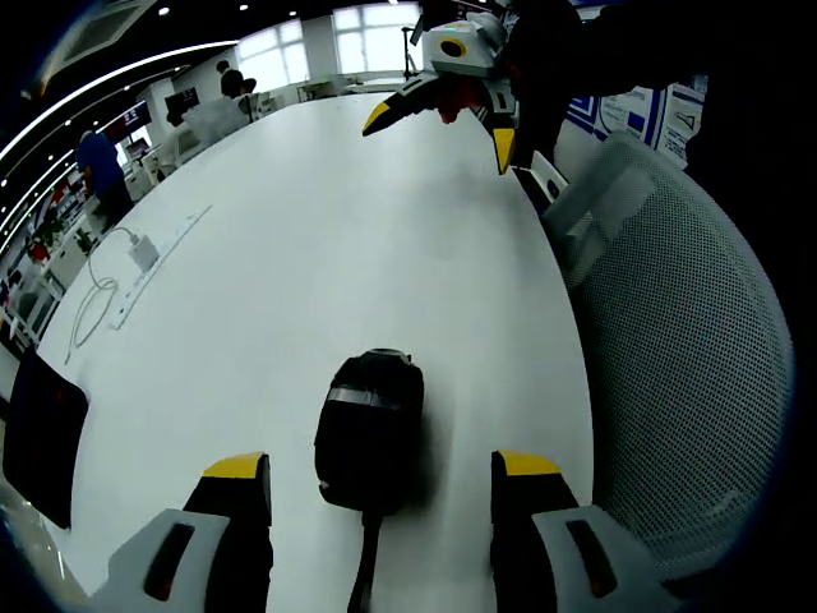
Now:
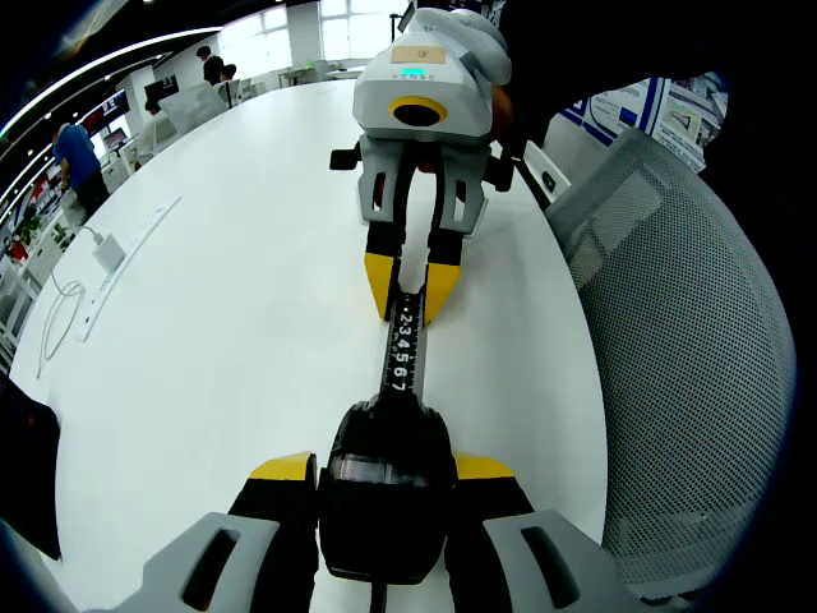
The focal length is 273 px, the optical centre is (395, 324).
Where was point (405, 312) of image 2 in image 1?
moved
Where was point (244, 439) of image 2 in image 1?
[264, 409]
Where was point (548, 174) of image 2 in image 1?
[552, 182]
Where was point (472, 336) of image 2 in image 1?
[466, 327]
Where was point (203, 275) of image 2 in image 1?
[233, 274]
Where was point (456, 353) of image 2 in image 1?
[450, 341]
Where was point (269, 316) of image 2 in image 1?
[292, 308]
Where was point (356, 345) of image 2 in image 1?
[365, 333]
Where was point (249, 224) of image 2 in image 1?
[275, 231]
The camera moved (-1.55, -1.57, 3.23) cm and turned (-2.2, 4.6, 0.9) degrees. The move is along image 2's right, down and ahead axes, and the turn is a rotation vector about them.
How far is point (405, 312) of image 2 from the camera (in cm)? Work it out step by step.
In image 1: it moved, so can't triangulate
Estimated depth ≈ 19.8 cm
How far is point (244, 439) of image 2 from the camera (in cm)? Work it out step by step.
In image 1: (264, 409)
Lens distortion: too large to triangulate
Estimated depth ≈ 15.2 cm
